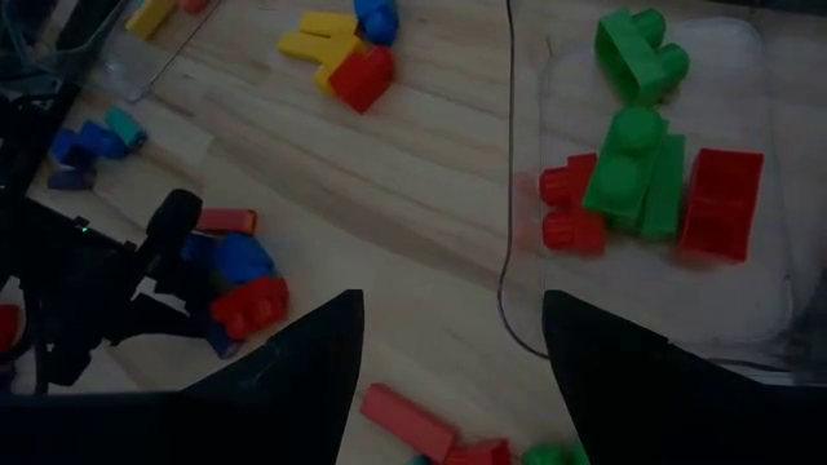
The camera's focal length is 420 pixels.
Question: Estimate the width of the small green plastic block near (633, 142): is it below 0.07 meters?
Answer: Yes

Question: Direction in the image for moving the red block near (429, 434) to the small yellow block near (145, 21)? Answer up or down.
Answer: Up

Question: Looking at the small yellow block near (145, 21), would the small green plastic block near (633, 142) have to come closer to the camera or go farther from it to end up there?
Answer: Farther

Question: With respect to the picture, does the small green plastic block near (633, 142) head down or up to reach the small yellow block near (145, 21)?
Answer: Up

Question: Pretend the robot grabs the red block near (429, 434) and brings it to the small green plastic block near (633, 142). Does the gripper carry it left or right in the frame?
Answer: Right

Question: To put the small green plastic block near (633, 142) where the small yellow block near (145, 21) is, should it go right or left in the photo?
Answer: Left

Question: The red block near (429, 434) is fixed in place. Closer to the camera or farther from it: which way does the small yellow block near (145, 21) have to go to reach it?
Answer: Closer

